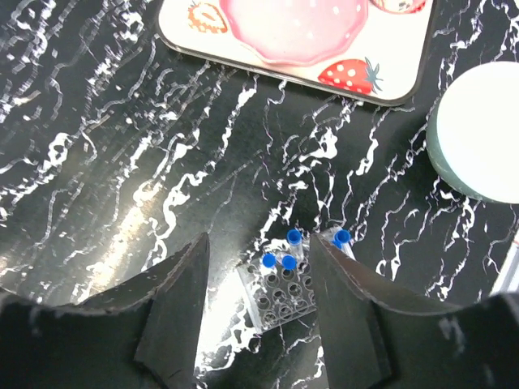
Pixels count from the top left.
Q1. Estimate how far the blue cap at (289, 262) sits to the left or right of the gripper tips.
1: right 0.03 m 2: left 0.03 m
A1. 1

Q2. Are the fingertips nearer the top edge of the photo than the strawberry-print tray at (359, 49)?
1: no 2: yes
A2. 1

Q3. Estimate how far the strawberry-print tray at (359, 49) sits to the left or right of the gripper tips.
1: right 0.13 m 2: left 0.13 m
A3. 1

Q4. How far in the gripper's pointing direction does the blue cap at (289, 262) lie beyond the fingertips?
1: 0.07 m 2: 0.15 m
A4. 1

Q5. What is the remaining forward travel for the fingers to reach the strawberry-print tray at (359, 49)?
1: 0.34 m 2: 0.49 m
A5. 1

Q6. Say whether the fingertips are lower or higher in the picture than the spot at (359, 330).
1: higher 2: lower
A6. 1

